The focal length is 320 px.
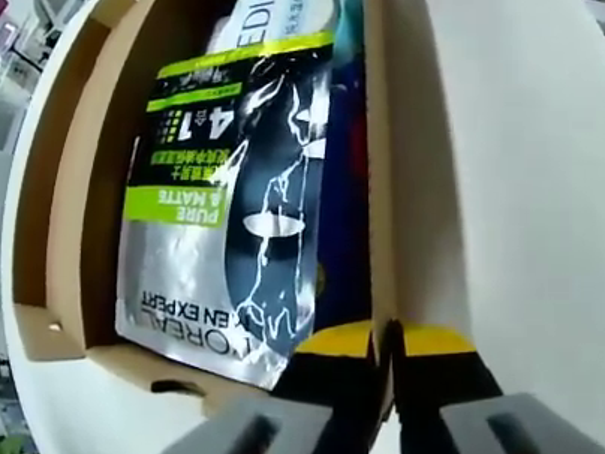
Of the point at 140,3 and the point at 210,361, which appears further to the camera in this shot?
the point at 140,3

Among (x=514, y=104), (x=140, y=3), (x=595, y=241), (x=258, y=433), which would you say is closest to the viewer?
(x=258, y=433)

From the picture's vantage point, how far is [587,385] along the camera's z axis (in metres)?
0.109

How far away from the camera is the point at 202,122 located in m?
0.147

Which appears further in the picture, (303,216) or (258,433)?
(303,216)

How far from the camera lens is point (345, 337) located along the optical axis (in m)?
0.099

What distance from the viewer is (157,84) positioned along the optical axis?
0.554 feet

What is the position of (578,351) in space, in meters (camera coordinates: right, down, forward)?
(0.145, 0.079, 0.116)

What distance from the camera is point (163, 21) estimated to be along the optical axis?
0.179 m

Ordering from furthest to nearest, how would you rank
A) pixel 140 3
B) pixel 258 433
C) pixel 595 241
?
pixel 140 3
pixel 595 241
pixel 258 433

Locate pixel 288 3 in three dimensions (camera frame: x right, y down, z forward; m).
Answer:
(-0.015, -0.123, 0.146)

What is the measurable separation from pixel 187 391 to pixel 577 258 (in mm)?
205

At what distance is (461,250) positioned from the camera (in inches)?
6.08

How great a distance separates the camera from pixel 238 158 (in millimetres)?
136

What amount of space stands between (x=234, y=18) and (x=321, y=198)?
0.129 metres

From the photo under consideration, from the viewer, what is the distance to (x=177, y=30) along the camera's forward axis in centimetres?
19.2

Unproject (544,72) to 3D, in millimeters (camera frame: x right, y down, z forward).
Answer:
(154, -99, 143)

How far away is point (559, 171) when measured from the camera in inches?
5.30

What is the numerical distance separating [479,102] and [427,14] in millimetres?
88

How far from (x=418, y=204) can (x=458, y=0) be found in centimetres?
16.8

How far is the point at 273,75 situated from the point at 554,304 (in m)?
0.191

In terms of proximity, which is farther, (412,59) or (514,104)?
(412,59)
